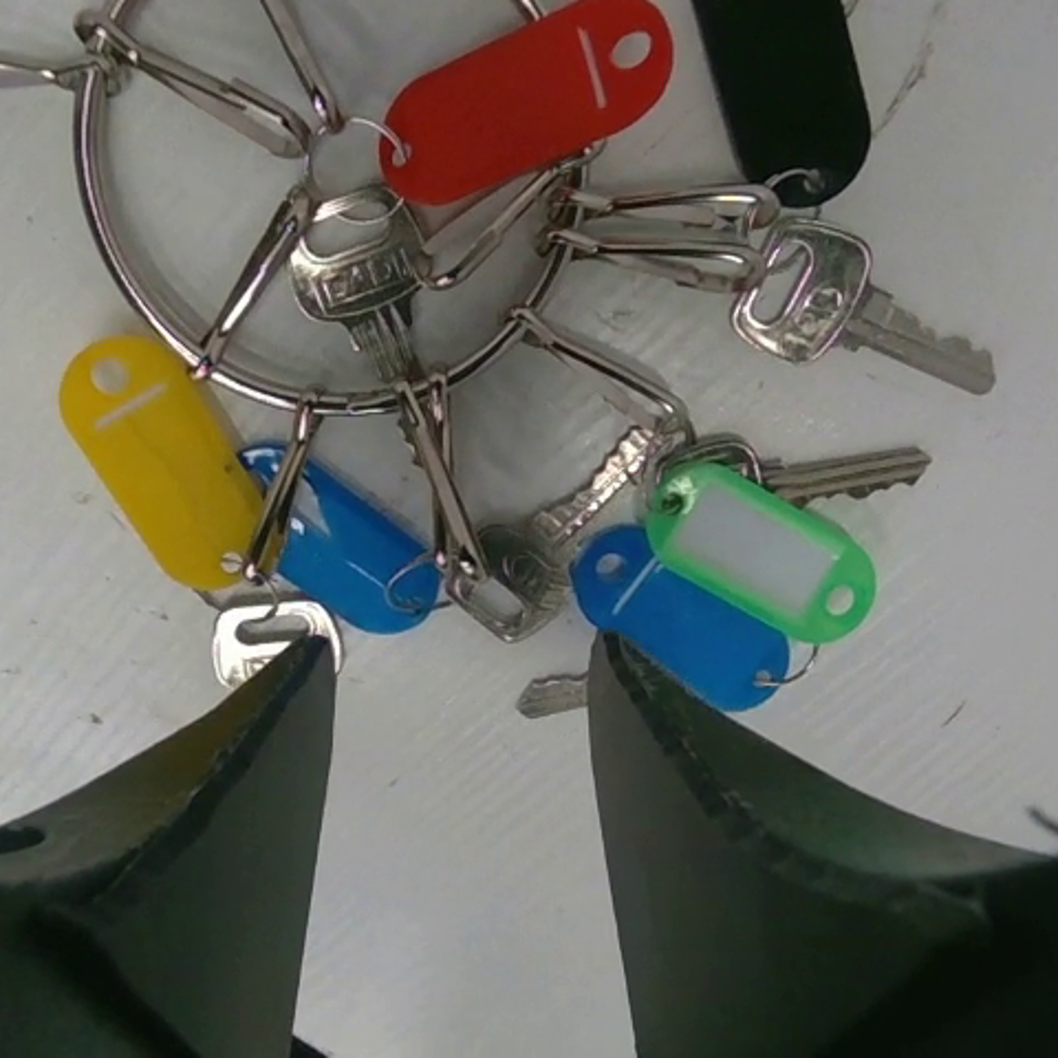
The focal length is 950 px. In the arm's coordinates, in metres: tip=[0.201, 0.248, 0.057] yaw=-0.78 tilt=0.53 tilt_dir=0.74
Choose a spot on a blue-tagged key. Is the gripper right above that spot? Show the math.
Blue-tagged key: at (358, 567)
Going straight down, the gripper lands at: (454, 568)
Gap right in the picture ≈ -0.018 m
Gap up in the picture ≈ -0.001 m
Picture right, in the arm's axes = (cos(yaw), sin(yaw)) = (cos(-0.78), sin(-0.78)) = (0.711, -0.703)
Picture up, in the arm's axes = (-sin(yaw), cos(yaw)) = (0.703, 0.711)
Move = gap right × picture right + gap up × picture up = -0.018 × (0.711, -0.703) + (-0.001) × (0.703, 0.711) = (-0.014, 0.012) m
Goal = tip + move = (0.201, 0.248) + (-0.014, 0.012) = (0.187, 0.260) m
Distance to move = √((-0.014)² + 0.012²) = 0.018 m
Lined up (within 0.02 m)? 0.018 < 0.02, so yes
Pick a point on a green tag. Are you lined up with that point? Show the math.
Green tag: at (748, 545)
Going straight down, the gripper lands at: (454, 568)
Gap right in the picture ≈ 0.056 m
Gap up in the picture ≈ 0.003 m
Picture right, in the arm's axes = (cos(yaw), sin(yaw)) = (cos(-0.78), sin(-0.78)) = (0.711, -0.703)
Picture up, in the arm's axes = (-sin(yaw), cos(yaw)) = (0.703, 0.711)
Move = gap right × picture right + gap up × picture up = 0.056 × (0.711, -0.703) + 0.003 × (0.703, 0.711) = (0.042, -0.037) m
Goal = tip + move = (0.201, 0.248) + (0.042, -0.037) = (0.243, 0.211) m
Distance to move = √(0.042² + (-0.037)²) = 0.056 m
Lined up (within 0.02 m)? 0.056 ≥ 0.02, so no
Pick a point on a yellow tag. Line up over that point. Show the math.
Yellow tag: at (144, 419)
Going straight down, the gripper lands at: (454, 568)
Gap right in the picture ≈ -0.054 m
Gap up in the picture ≈ 0.030 m
Picture right, in the arm's axes = (cos(yaw), sin(yaw)) = (cos(-0.78), sin(-0.78)) = (0.711, -0.703)
Picture up, in the arm's axes = (-sin(yaw), cos(yaw)) = (0.703, 0.711)
Move = gap right × picture right + gap up × picture up = -0.054 × (0.711, -0.703) + 0.030 × (0.703, 0.711) = (-0.017, 0.059) m
Goal = tip + move = (0.201, 0.248) + (-0.017, 0.059) = (0.184, 0.307) m
Distance to move = √((-0.017)² + 0.059²) = 0.061 m
Lined up before the move (within 0.02 m)? 0.061 ≥ 0.02, so no
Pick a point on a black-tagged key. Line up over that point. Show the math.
Black-tagged key: at (779, 49)
Going straight down, the gripper lands at: (454, 568)
Gap right in the picture ≈ 0.053 m
Gap up in the picture ≈ 0.089 m
Picture right, in the arm's axes = (cos(yaw), sin(yaw)) = (cos(-0.78), sin(-0.78)) = (0.711, -0.703)
Picture up, in the arm's axes = (-sin(yaw), cos(yaw)) = (0.703, 0.711)
Move = gap right × picture right + gap up × picture up = 0.053 × (0.711, -0.703) + 0.089 × (0.703, 0.711) = (0.100, 0.026) m
Goal = tip + move = (0.201, 0.248) + (0.100, 0.026) = (0.301, 0.274) m
Distance to move = √(0.100² + 0.026²) = 0.103 m
Lined up before the move (within 0.02 m)? 0.103 ≥ 0.02, so no
